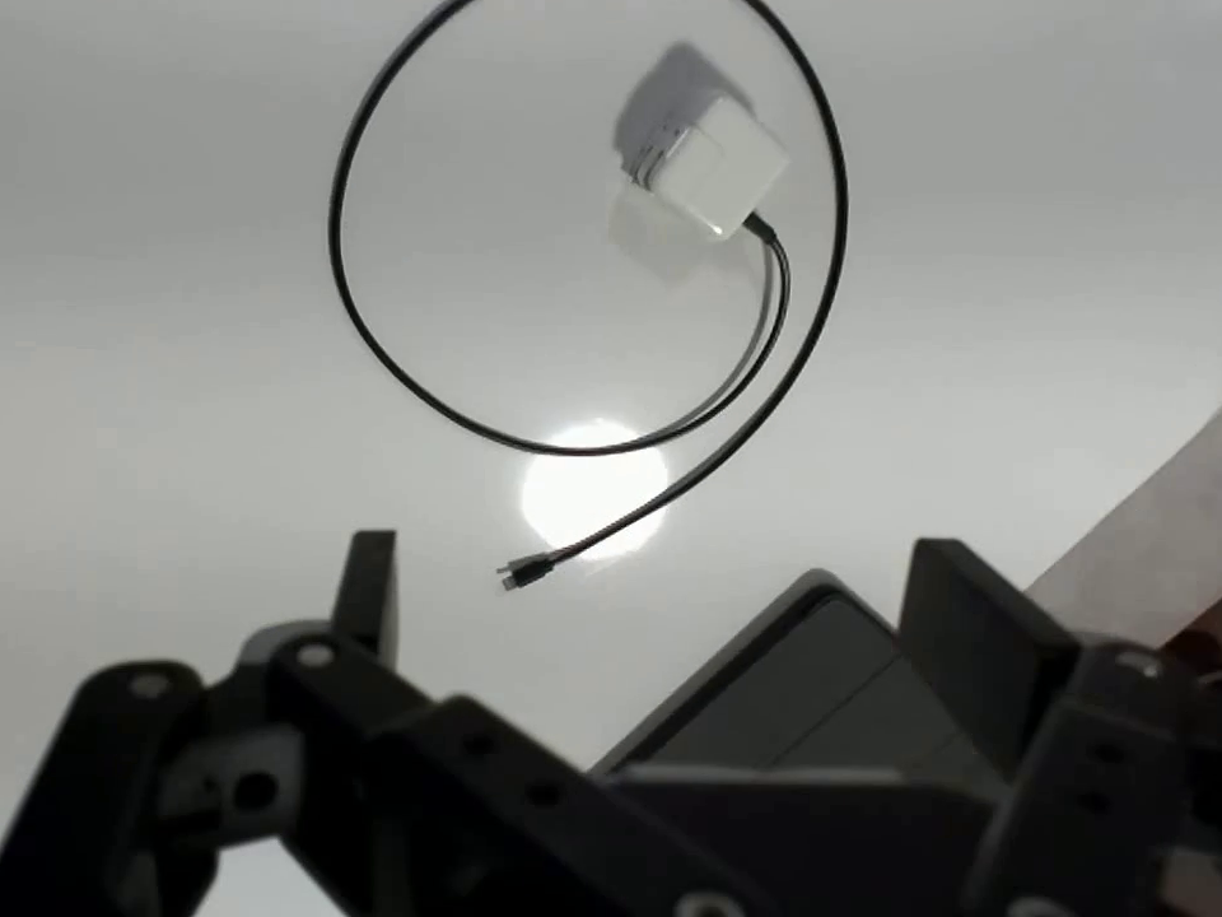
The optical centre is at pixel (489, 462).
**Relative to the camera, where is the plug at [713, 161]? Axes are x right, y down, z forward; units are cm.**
(8.8, -11.8, 36.5)

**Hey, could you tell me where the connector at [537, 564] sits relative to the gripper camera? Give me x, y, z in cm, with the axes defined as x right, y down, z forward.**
(2.5, 5.1, 46.3)

